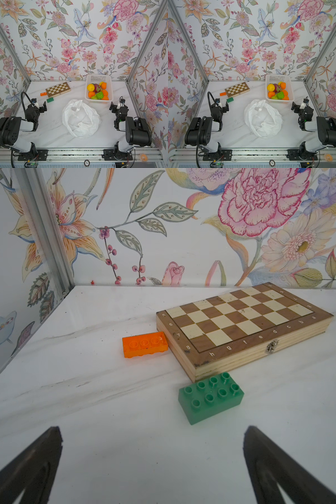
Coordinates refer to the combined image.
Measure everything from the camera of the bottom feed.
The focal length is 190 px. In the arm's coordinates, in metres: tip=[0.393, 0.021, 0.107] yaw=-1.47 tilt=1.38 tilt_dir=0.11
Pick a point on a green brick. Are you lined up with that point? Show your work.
Green brick: at (211, 398)
Going straight down, the gripper lands at: (156, 500)
Offset right in the picture: about 0.061 m
Offset up in the picture: about 0.074 m
Picture right, in the arm's axes = (cos(yaw), sin(yaw)) = (cos(-1.47), sin(-1.47)) = (0.101, -0.995)
Picture up, in the arm's axes = (-sin(yaw), cos(yaw)) = (0.995, 0.101)
Move = offset right * picture right + offset up * picture up = 0.061 * (0.101, -0.995) + 0.074 * (0.995, 0.101) = (0.080, -0.053) m
Target = tip + move = (0.393, 0.021) + (0.080, -0.053) = (0.473, -0.032) m
Length of the move = sqrt(0.080^2 + (-0.053)^2) = 0.096 m
Lined up (within 0.02 m)? 0.096 >= 0.02, so no
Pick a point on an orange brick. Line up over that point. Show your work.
Orange brick: at (145, 344)
Going straight down, the gripper lands at: (156, 500)
Offset right in the picture: about -0.011 m
Offset up in the picture: about 0.167 m
Picture right, in the arm's axes = (cos(yaw), sin(yaw)) = (cos(-1.47), sin(-1.47)) = (0.101, -0.995)
Picture up, in the arm's axes = (-sin(yaw), cos(yaw)) = (0.995, 0.101)
Move = offset right * picture right + offset up * picture up = -0.011 * (0.101, -0.995) + 0.167 * (0.995, 0.101) = (0.165, 0.028) m
Target = tip + move = (0.393, 0.021) + (0.165, 0.028) = (0.558, 0.049) m
Length of the move = sqrt(0.165^2 + 0.028^2) = 0.167 m
Already lined up (within 0.02 m)? 0.167 >= 0.02, so no
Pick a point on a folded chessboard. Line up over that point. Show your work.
Folded chessboard: at (244, 325)
Going straight down, the gripper lands at: (156, 500)
Offset right in the picture: about 0.132 m
Offset up in the picture: about 0.176 m
Picture right, in the arm's axes = (cos(yaw), sin(yaw)) = (cos(-1.47), sin(-1.47)) = (0.101, -0.995)
Picture up, in the arm's axes = (-sin(yaw), cos(yaw)) = (0.995, 0.101)
Move = offset right * picture right + offset up * picture up = 0.132 * (0.101, -0.995) + 0.176 * (0.995, 0.101) = (0.188, -0.114) m
Target = tip + move = (0.393, 0.021) + (0.188, -0.114) = (0.581, -0.093) m
Length of the move = sqrt(0.188^2 + (-0.114)^2) = 0.220 m
Already lined up (within 0.02 m)? 0.220 >= 0.02, so no
